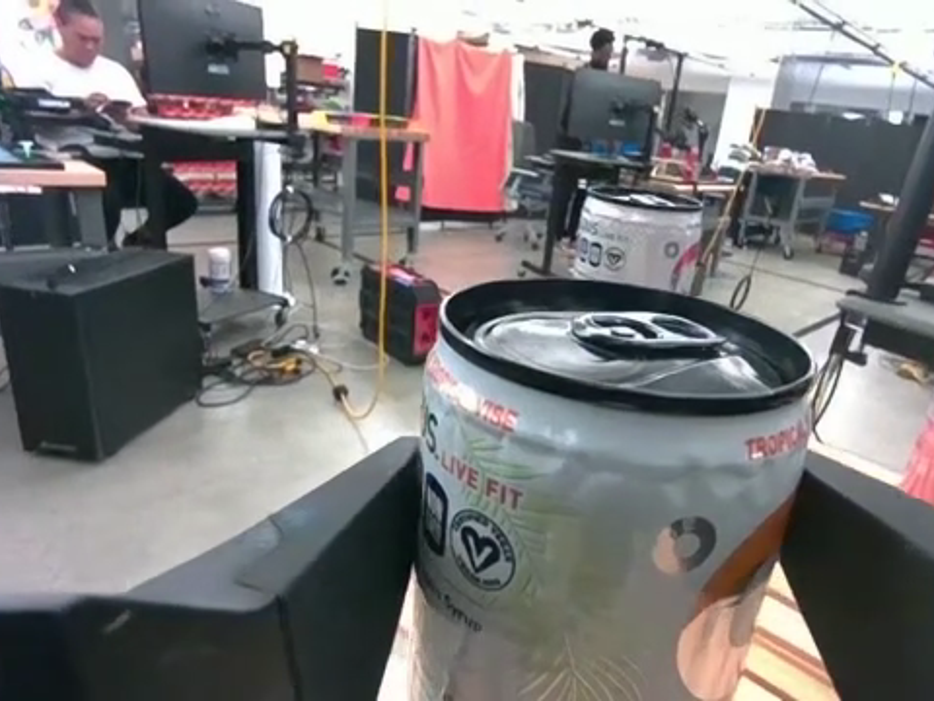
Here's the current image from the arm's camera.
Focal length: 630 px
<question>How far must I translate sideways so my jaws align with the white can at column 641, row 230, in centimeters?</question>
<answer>Right: 3.5 cm.</answer>
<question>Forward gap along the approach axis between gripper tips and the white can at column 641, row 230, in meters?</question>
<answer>Around 0.181 m.</answer>
